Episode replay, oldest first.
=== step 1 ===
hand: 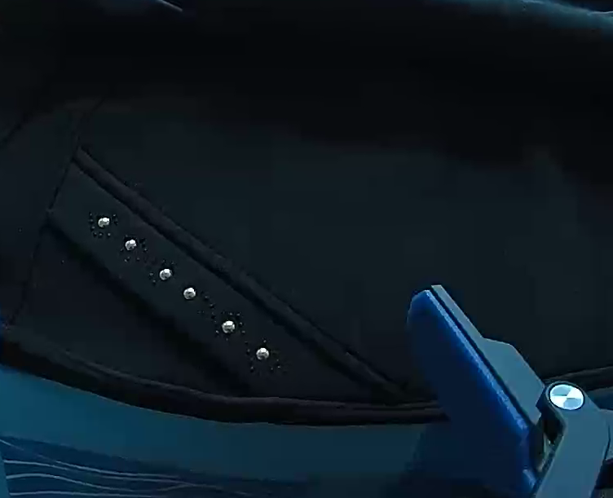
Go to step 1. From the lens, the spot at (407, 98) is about 23 cm away.
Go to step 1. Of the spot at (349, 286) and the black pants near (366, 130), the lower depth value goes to the spot at (349, 286).
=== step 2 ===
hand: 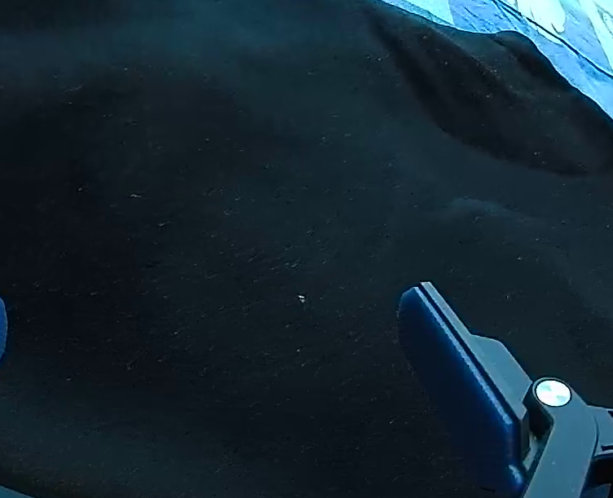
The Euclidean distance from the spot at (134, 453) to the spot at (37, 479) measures 2 cm.
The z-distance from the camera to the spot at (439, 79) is 17 cm.
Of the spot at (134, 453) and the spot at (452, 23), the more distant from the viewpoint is the spot at (452, 23).
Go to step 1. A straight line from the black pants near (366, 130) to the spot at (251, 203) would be 6 cm long.
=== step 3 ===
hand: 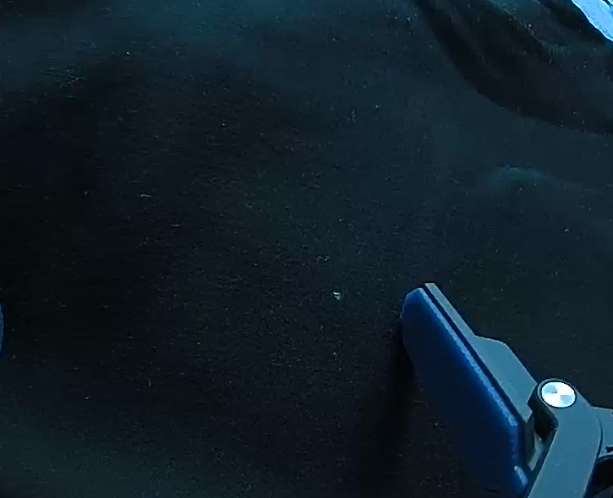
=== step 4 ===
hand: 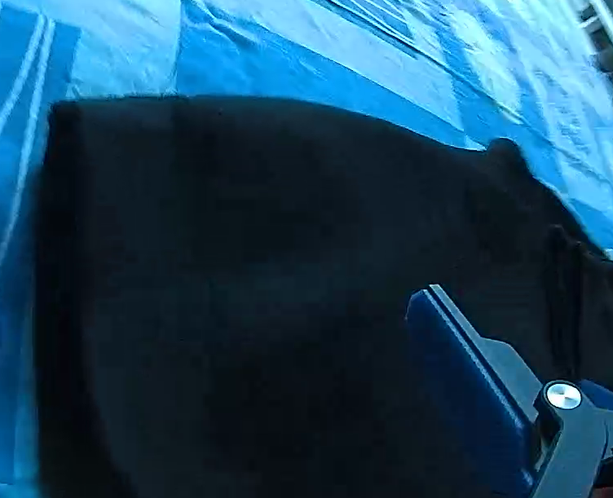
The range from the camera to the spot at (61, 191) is 12 cm.
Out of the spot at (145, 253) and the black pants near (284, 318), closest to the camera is the spot at (145, 253).
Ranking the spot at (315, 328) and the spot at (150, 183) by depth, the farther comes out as the spot at (315, 328).
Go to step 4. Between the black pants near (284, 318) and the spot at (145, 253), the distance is 5 cm.
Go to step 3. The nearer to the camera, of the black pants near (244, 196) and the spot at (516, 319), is the black pants near (244, 196).
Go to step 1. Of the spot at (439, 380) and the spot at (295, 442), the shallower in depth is the spot at (439, 380).
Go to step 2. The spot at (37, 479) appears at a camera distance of 9 cm.
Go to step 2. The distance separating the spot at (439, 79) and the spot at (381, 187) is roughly 5 cm.
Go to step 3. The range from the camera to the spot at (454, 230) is 15 cm.
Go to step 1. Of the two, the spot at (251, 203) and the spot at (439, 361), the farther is the spot at (251, 203).
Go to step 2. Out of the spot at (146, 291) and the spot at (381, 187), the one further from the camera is the spot at (381, 187).
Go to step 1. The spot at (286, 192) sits 20 cm from the camera.
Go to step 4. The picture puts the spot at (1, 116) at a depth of 13 cm.
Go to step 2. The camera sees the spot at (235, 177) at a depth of 12 cm.
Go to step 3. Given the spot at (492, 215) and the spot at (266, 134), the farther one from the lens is the spot at (492, 215).
